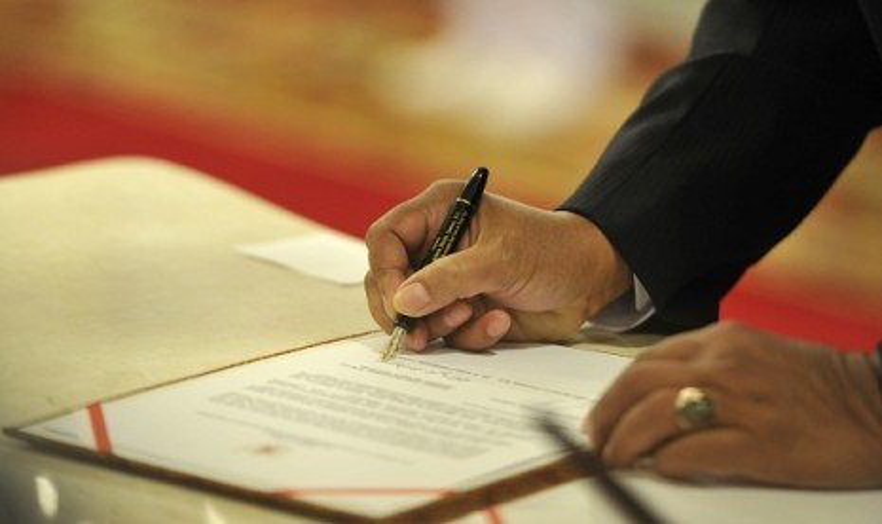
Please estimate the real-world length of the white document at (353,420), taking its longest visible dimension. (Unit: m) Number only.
0.29
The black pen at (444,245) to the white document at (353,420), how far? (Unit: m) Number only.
0.22
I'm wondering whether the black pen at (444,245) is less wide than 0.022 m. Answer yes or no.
Yes
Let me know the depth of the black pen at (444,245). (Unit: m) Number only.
1.32
